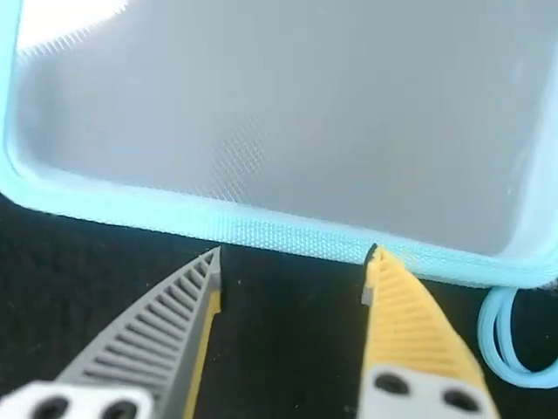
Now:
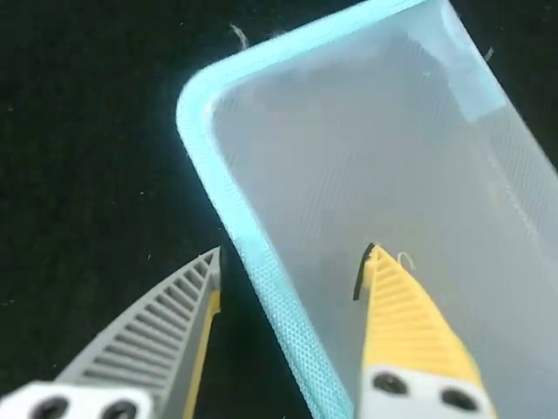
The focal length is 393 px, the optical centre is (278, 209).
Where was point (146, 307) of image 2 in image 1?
on the gripper
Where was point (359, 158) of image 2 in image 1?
[342, 162]
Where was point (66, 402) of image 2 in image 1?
on the gripper
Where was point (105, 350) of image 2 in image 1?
on the gripper
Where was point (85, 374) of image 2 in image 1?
on the gripper
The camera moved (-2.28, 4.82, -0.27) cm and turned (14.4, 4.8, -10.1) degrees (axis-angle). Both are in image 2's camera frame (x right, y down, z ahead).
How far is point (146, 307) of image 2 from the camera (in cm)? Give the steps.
Same point in image 1: it moves with the camera, so can't triangulate
Depth by eye ~ 10.1 cm
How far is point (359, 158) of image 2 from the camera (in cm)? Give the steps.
Same point in image 1: (342, 162)
Lens distortion: small
Without the rotation = (342, 162) rotated by (-14.4, -4.8, 10.1) degrees = (307, 270)
Parallax in y = 270 - 158 = 112 px
Pixels from centre = 270 - 209 = 61 px
Depth = (focal length * move down - pixels from centre * move ahead) / parallax = (393 * 4.82 - 61 * (-0.27)) / 112 = (1894.26 - (-16.47)) / 112 = 1910.73 / 112 = 17.1 cm
